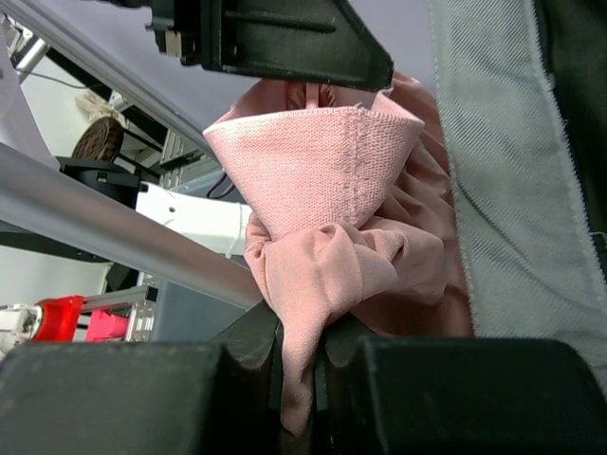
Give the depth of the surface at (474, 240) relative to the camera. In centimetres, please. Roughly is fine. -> I'd estimate 11 cm.
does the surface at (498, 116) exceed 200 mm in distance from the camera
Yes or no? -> No
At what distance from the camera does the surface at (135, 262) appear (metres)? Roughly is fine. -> Roughly 0.14 m.
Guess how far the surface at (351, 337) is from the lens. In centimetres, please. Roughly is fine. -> Approximately 8 cm.
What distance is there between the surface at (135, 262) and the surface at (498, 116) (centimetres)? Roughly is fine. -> Straight line: 13 cm.
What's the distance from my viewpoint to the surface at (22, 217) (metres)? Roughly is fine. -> About 0.11 m from the camera.
